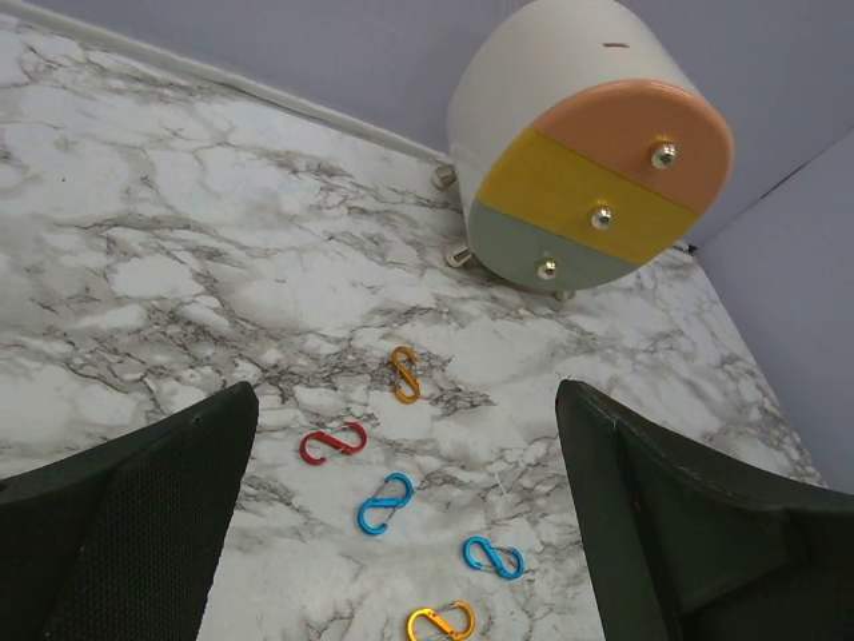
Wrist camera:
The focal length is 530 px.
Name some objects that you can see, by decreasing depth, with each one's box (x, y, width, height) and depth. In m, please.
1. orange s-shaped carabiner: [391, 346, 29, 59], 0.434 m
2. white cylindrical drawer box: [447, 0, 286, 290], 0.428 m
3. orange s-shaped carabiner: [407, 601, 68, 40], 0.334 m

